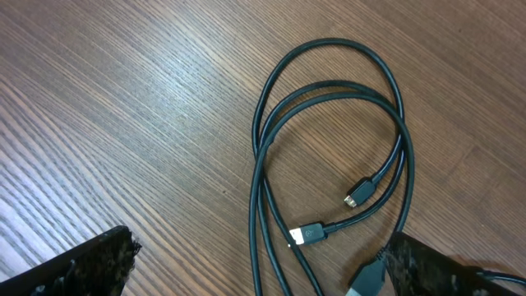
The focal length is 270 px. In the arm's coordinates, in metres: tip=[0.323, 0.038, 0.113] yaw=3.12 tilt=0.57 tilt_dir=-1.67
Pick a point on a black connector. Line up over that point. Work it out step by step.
Black connector: at (362, 190)
Spot straight below the gripper: (255, 206)
Error right in the picture ≈ 0.087 m
Error up in the picture ≈ 0.013 m
Picture right, in the arm's axes = (cos(yaw), sin(yaw)) = (cos(3.12), sin(3.12)) = (-1.000, 0.022)
Picture up, in the arm's axes = (-sin(yaw), cos(yaw)) = (-0.022, -1.000)
Move = error right × picture right + error up × picture up = 0.087 × (-1.000, 0.022) + 0.013 × (-0.022, -1.000) = (-0.087, -0.011) m
Goal = tip + move = (0.323, 0.038) + (-0.087, -0.011) = (0.236, 0.027) m
Distance to move = √((-0.087)² + (-0.011)²) = 0.088 m
Already lined up (within 0.02 m)? 0.088 ≥ 0.02, so no
